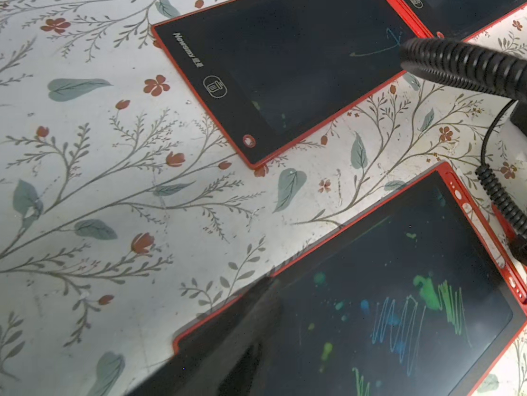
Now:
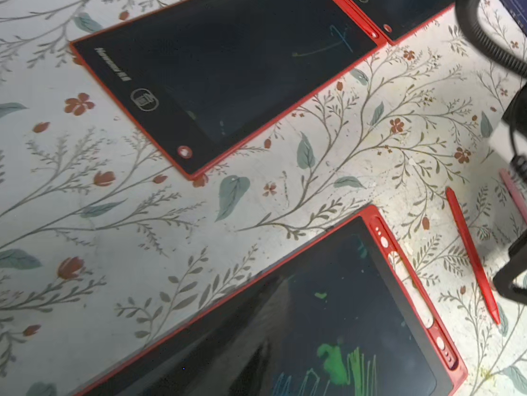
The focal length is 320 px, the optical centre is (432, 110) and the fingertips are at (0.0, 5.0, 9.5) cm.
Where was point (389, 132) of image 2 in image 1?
[438, 140]
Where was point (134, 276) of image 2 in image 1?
[197, 258]
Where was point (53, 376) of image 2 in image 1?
[123, 346]
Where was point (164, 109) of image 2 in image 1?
[231, 97]
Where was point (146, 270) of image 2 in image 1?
[209, 253]
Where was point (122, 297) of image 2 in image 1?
[187, 277]
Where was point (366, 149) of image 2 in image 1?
[416, 154]
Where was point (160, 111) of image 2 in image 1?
[228, 99]
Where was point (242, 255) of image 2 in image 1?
[297, 249]
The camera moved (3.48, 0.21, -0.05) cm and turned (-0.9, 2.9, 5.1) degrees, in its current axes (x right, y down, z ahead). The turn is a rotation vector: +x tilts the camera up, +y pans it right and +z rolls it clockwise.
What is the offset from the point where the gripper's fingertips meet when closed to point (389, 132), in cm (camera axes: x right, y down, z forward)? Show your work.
In image 1: (438, 140)
Lens distortion: small
Corrected for the turn = (438, 140) rotated by (0.9, -2.9, -5.1) degrees = (424, 135)
Parallax in x = 424 - 389 = 35 px
Pixels from centre = 424 - 432 = -8 px
Depth = (focal length * move right - pixels from centre * move ahead) / parallax = (320 * 3.48 - (-8) * (-0.05)) / 35 = (1113.6 - 0.4) / 35 = 1113.2 / 35 = 31.8 cm
Right of the camera ~ -4.2 cm
Down from the camera ~ 2.0 cm
Offset = (right, down, depth) - fingertips = (-4.2, 2.0, 31.8) - (0.0, 5.0, 9.5) = (-4.2, -3.0, 22.3) cm
If I closed now, would that point be between the fingertips? no
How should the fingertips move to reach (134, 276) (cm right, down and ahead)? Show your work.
In image 1: (197, 258)
Lens distortion: small
Corrected for the turn = (197, 258) rotated by (0.9, -2.9, -5.1) degrees = (188, 279)
Parallax in x = 188 - 134 = 54 px
Pixels from centre = 188 - 432 = -244 px
Depth = (focal length * move right - pixels from centre * move ahead) / parallax = (320 * 3.48 - (-244) * (-0.05)) / 54 = (1113.6 - 12.2) / 54 = 1101.4 / 54 = 20.4 cm
Right of the camera ~ -19.1 cm
Down from the camera ~ 9.9 cm
Offset = (right, down, depth) - fingertips = (-19.1, 9.9, 20.4) - (0.0, 5.0, 9.5) = (-19.1, 4.9, 10.9) cm
If I closed now, would that point be between the fingertips? no
